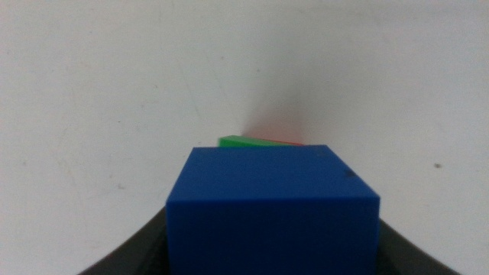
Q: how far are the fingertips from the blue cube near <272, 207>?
about 2.7 cm

